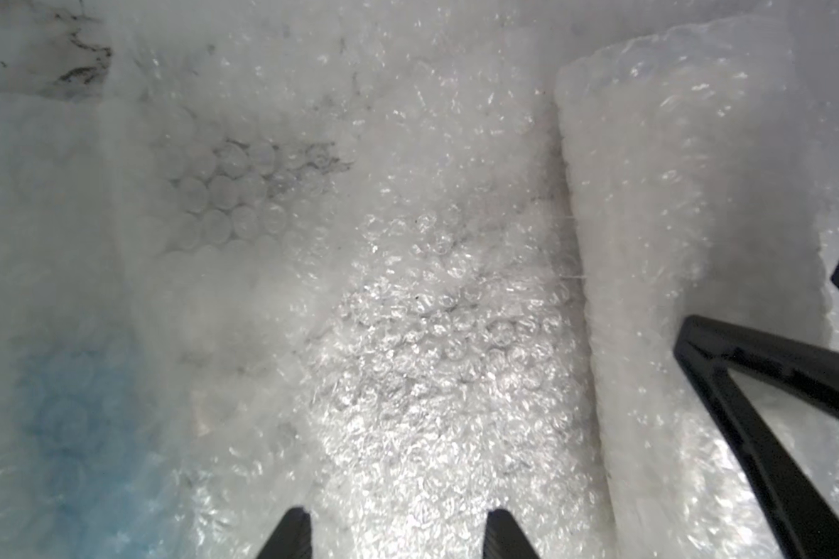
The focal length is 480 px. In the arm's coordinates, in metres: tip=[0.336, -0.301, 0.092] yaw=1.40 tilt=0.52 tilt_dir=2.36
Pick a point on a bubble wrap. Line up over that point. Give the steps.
Bubble wrap: at (680, 110)
Going straight down, the gripper lands at: (320, 400)
Error right in the image ≈ 0.100 m
Error up in the image ≈ 0.090 m
Image right, in the arm's axes = (cos(yaw), sin(yaw)) = (cos(1.40), sin(1.40)) = (0.170, 0.985)
Image up, in the arm's axes = (-sin(yaw), cos(yaw)) = (-0.985, 0.170)
Move = error right * image right + error up * image up = 0.100 * (0.170, 0.985) + 0.090 * (-0.985, 0.170) = (-0.072, 0.114) m
Target = tip + move = (0.336, -0.301) + (-0.072, 0.114) = (0.264, -0.187) m
Distance to move = sqrt((-0.072)^2 + 0.114^2) = 0.135 m
Already lined up (within 0.02 m)? 0.135 >= 0.02, so no
